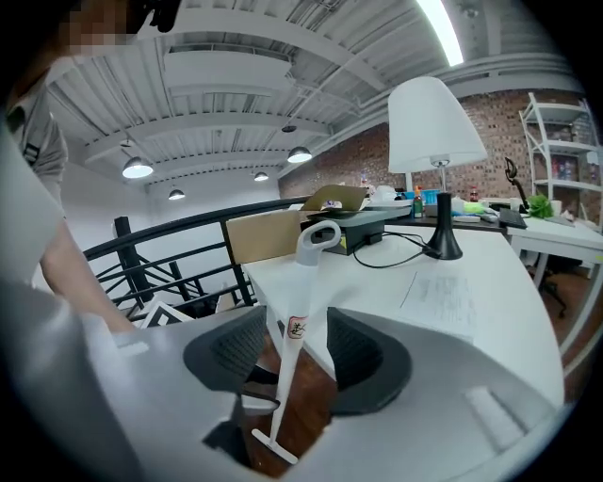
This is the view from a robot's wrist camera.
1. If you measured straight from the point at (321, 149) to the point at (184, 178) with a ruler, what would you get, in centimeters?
512.3 centimeters.
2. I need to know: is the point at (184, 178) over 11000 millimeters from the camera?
No.
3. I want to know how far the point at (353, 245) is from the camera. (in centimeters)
36.1 centimeters.
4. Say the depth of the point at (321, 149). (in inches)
148.2 inches.
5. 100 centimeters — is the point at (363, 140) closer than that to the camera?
No.
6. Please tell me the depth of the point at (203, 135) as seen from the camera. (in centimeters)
251.5 centimeters.
